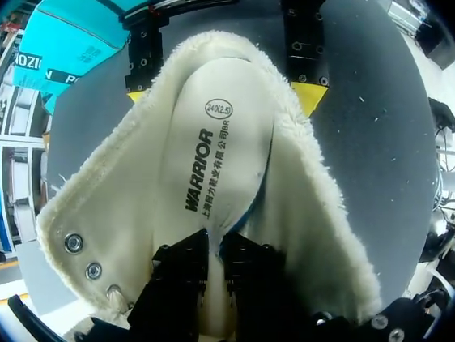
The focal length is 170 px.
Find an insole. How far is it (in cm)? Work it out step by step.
Location: (214, 165)
Edges: (160, 181), (253, 203)
Apparent size = √((253 - 160)² + (203 - 181)²) = 96 px
Actual size ≈ 6.1 cm
Depth = focal length × actual size / apparent size = 170 × 6.1 / 96 = 10.8 cm
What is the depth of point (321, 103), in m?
0.09
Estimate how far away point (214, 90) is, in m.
0.10
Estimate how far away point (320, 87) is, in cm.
6.6
